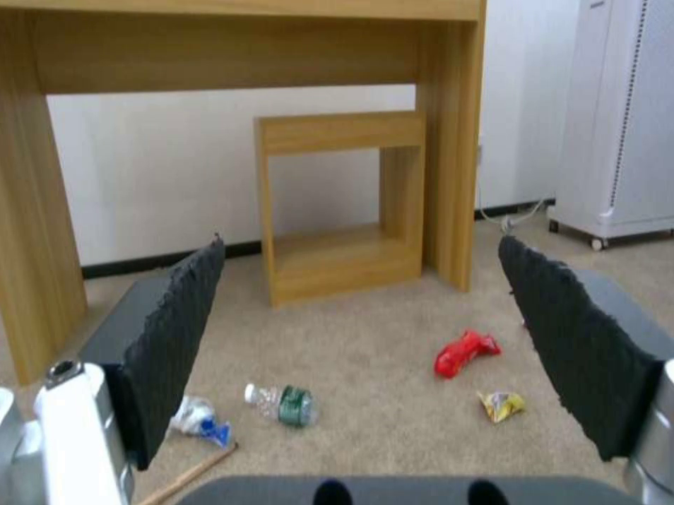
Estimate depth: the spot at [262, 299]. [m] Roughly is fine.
1.23
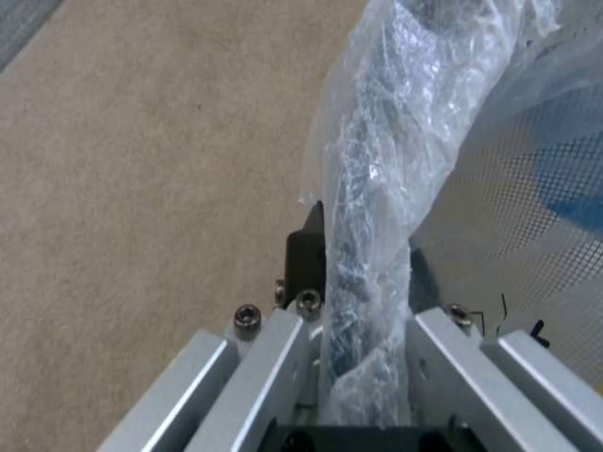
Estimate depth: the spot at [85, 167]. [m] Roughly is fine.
0.46
